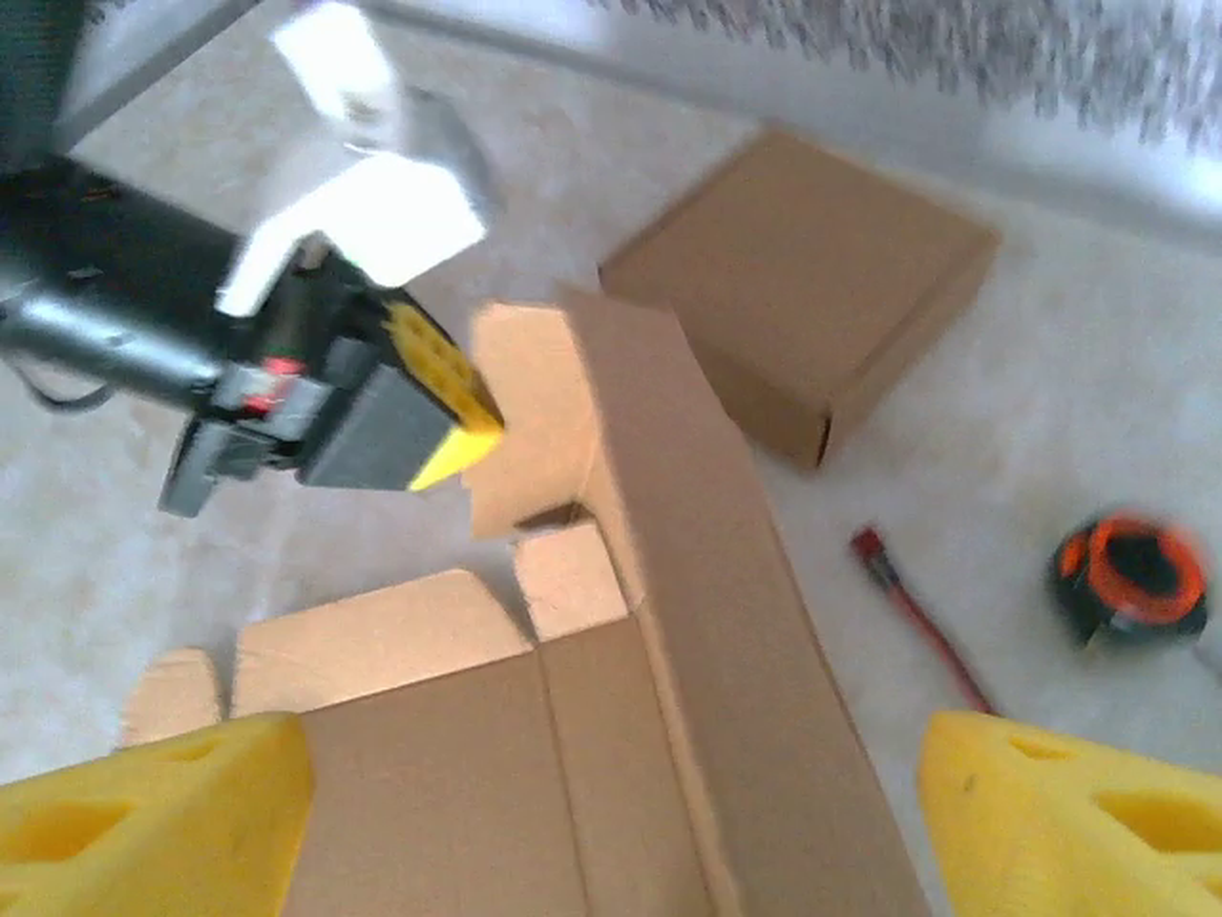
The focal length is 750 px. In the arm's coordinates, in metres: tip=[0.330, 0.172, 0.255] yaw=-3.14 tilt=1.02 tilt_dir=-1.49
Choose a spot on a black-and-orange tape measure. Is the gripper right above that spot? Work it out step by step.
Black-and-orange tape measure: at (1127, 572)
Going straight down, the gripper lands at: (692, 879)
Error right in the picture ≈ 0.188 m
Error up in the picture ≈ 0.107 m
Picture right, in the arm's axes = (cos(yaw), sin(yaw)) = (cos(-3.14), sin(-3.14)) = (-1.000, -0.002)
Picture up, in the arm's axes = (-sin(yaw), cos(yaw)) = (0.002, -1.000)
Move = error right × picture right + error up × picture up = 0.188 × (-1.000, -0.002) + 0.107 × (0.002, -1.000) = (-0.188, -0.107) m
Target = tip + move = (0.330, 0.172) + (-0.188, -0.107) = (0.142, 0.065) m
Distance to move = √((-0.188)² + (-0.107)²) = 0.216 m
Lined up (within 0.02 m)? 0.216 ≥ 0.02, so no
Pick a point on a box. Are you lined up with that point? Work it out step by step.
Box: at (808, 276)
Going straight down, the gripper lands at: (692, 879)
Error right in the picture ≈ 0.078 m
Error up in the picture ≈ 0.270 m
Picture right, in the arm's axes = (cos(yaw), sin(yaw)) = (cos(-3.14), sin(-3.14)) = (-1.000, -0.002)
Picture up, in the arm's axes = (-sin(yaw), cos(yaw)) = (0.002, -1.000)
Move = error right × picture right + error up × picture up = 0.078 × (-1.000, -0.002) + 0.270 × (0.002, -1.000) = (-0.077, -0.270) m
Target = tip + move = (0.330, 0.172) + (-0.077, -0.270) = (0.253, -0.098) m
Distance to move = √((-0.077)² + (-0.270)²) = 0.281 m
Lined up (within 0.02 m)? 0.281 ≥ 0.02, so no
